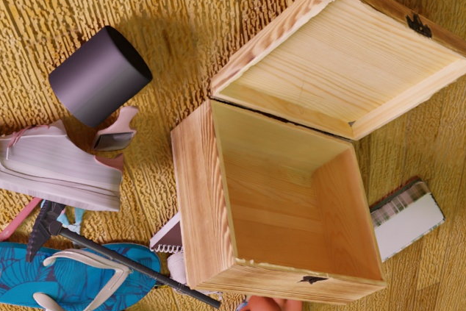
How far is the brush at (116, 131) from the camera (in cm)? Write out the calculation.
Opposite edges: (137, 108), (94, 151)
Physical size parallel to the image plane ≈ 7.4 cm
Apparent size = √((137 - 94)² + (151 - 108)²) = 61 px
Focal length ≈ 670 px
Depth = focal length · physical size / apparent size = 670 · 7.4 / 61 = 81.3 cm
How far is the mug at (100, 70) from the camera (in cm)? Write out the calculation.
Opposite edges: (64, 107), (135, 49)
Physical size parallel to the image plane ≈ 10.6 cm
Apparent size = √((135 - 64)² + (107 - 49)²) = 92 px
Depth = focal length · physical size / apparent size = 670 · 10.6 / 92 = 77.2 cm
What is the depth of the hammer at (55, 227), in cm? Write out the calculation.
Opposite edges: (26, 254), (220, 302)
Physical size parallel to the image plane ≈ 28.5 cm
Apparent size = √((220 - 26)² + (302 - 254)²) = 200 px
Depth = focal length · physical size / apparent size = 670 · 28.5 / 200 = 95.5 cm
